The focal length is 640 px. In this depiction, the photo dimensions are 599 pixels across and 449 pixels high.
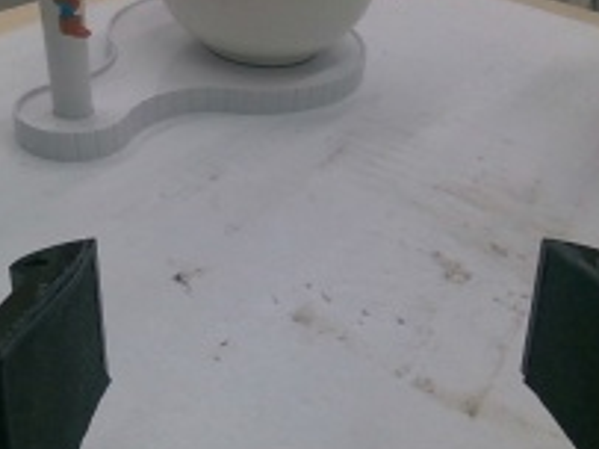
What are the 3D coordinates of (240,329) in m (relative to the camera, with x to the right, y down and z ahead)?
(-0.022, 0.039, 0.234)

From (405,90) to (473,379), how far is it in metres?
0.253

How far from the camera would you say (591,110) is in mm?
454

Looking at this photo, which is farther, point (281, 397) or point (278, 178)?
point (278, 178)

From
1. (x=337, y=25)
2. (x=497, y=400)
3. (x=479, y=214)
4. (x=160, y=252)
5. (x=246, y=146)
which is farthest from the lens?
(x=337, y=25)

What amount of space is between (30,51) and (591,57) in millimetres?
425

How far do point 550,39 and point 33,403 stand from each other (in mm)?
569

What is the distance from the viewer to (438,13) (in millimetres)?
582

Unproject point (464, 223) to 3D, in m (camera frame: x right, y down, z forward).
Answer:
(0.080, 0.000, 0.317)

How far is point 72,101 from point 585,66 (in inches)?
15.58

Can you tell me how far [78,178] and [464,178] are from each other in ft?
0.657

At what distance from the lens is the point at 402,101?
0.421 meters

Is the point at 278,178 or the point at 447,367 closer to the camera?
the point at 447,367

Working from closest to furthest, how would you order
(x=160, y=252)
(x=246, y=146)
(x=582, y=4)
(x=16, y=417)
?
1. (x=16, y=417)
2. (x=160, y=252)
3. (x=246, y=146)
4. (x=582, y=4)

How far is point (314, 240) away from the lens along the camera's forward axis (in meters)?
0.287

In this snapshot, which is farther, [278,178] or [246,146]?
[246,146]

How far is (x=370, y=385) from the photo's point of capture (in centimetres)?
22.2

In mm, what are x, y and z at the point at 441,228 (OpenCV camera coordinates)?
(67, 3, 309)

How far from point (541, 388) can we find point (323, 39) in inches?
11.84

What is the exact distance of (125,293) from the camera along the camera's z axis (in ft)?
0.787

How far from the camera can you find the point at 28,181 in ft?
0.953

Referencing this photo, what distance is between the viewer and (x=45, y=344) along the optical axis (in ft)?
0.258

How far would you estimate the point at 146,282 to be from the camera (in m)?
0.247
